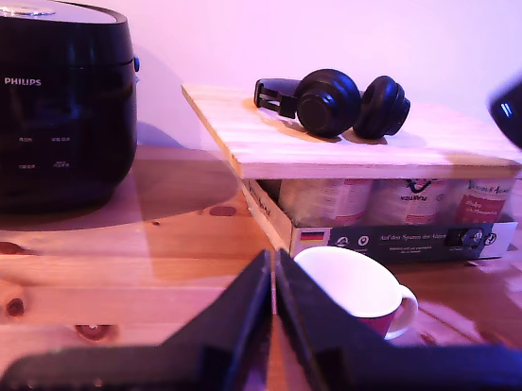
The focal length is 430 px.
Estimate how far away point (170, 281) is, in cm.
42.2
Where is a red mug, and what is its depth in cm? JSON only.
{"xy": [355, 291], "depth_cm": 32.2}
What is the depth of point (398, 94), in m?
0.466
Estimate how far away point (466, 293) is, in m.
0.486
